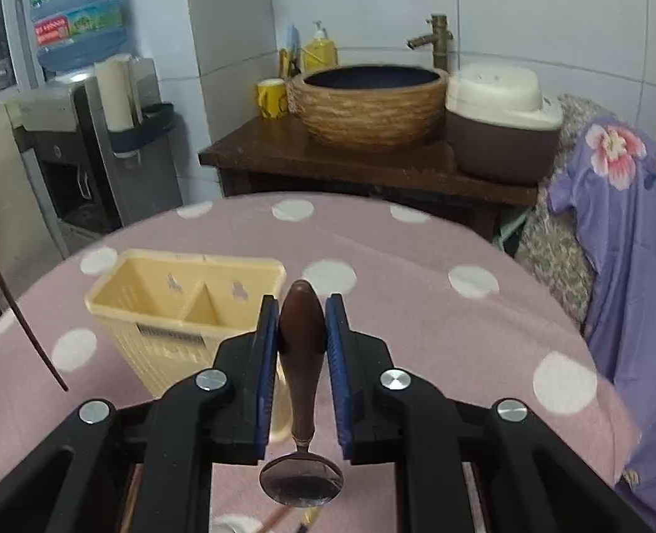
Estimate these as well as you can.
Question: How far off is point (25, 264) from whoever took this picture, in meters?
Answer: About 0.929 meters.

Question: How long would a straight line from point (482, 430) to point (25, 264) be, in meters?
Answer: About 1.294 meters.

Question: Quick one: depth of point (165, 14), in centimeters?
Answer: About 75.7 centimeters.

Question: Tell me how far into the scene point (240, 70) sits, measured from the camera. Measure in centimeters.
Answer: About 98.4 centimeters.

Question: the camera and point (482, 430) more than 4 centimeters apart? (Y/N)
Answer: Y.

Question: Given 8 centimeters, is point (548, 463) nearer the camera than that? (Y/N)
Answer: Y.

